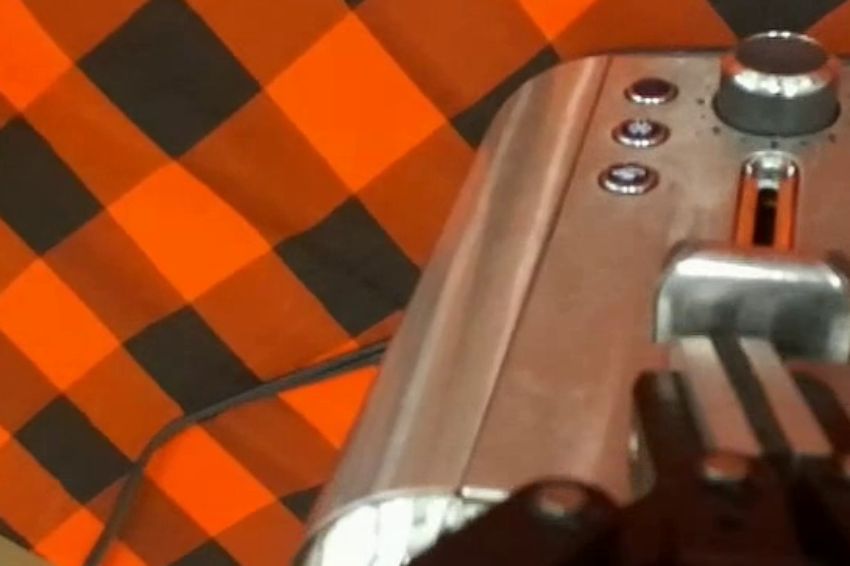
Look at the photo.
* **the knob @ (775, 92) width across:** 24mm.
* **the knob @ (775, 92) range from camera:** 241mm.
